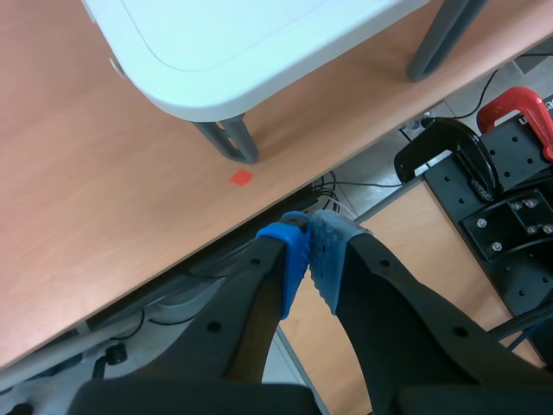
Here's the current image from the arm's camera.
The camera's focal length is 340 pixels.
### Work out which of point (336, 261) and point (436, 173) is closer to the camera.
point (336, 261)

### What's farther from the viewpoint: point (162, 123) or point (458, 242)?
point (162, 123)

### Distance of point (244, 229) from the lens in centimeters? Digits only.
59

### Tell me the distance from the camera to point (257, 190). Give it in centimeters. Digits only.
43

### distance from camera to point (340, 328) in centimeters? Digits only.
40

### Find the distance between point (257, 190) and point (458, 242). Give it in centimeters. Digits only.
25

### How far apart are point (336, 261) and point (436, 173) in real space, point to point in centimeters? Digits only.
33

